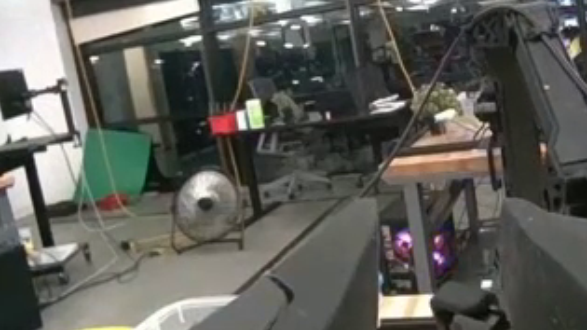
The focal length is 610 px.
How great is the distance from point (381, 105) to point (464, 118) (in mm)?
1869

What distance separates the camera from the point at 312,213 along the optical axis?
15.900ft

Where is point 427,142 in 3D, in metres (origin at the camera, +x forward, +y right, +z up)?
(2.216, 0.504, 0.084)

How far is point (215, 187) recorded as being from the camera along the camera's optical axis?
4348 millimetres

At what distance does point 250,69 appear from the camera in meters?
5.149

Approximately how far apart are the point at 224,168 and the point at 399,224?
2320 millimetres

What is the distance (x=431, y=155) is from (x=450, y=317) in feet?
5.485

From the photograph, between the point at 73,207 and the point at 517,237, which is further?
the point at 73,207

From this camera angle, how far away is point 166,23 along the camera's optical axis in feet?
17.724

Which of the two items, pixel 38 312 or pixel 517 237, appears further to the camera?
pixel 38 312

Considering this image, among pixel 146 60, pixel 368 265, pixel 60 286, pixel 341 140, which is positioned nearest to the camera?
pixel 368 265

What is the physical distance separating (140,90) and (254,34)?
1.202 m

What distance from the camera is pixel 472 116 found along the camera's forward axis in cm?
233.7

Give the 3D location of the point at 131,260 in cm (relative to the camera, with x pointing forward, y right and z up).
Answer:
(453.5, -111.8, -66.1)

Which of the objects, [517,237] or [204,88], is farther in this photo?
[204,88]

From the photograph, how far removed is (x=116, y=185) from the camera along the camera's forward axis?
5.606m

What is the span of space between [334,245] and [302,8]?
198.77 inches

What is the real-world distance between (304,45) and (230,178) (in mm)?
1313

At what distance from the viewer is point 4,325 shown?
11.415 feet

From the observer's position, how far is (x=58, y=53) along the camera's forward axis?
218.70 inches

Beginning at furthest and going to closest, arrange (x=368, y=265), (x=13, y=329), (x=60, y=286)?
(x=60, y=286) > (x=13, y=329) > (x=368, y=265)

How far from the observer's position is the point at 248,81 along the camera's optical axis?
505.6 centimetres

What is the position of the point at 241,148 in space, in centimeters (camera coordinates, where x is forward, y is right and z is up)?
(473.7, -37.9, 13.5)
